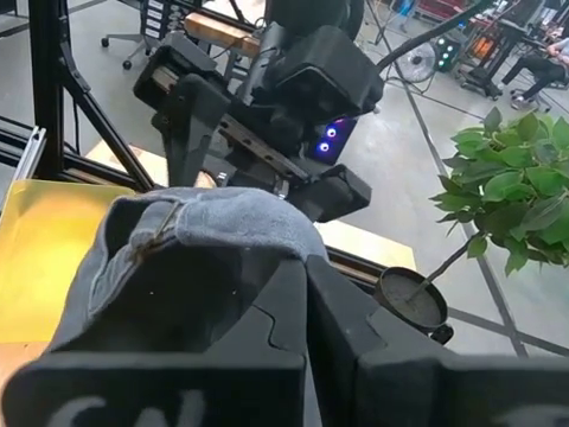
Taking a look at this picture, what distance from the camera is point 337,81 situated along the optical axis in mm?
249

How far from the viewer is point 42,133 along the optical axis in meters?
0.62

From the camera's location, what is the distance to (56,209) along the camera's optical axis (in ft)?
2.07

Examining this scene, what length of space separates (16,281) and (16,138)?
0.32m

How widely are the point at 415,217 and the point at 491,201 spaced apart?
2293 mm

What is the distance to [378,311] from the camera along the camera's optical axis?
0.236 feet

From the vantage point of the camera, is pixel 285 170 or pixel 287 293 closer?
pixel 287 293

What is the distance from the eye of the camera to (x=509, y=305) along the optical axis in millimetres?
2301

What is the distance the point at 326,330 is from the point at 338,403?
0.01 metres

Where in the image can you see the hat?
(191, 256)

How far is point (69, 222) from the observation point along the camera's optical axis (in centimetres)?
63.0

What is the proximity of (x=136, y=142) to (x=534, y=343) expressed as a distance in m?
2.41

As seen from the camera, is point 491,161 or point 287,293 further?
point 491,161

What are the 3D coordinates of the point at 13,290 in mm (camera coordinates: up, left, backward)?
(-106, 374, -503)

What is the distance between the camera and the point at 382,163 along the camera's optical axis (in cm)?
310.9

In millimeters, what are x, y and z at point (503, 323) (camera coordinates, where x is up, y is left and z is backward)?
(-592, -1177, -2152)

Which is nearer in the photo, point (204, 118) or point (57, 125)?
point (204, 118)

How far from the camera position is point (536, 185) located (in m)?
0.40
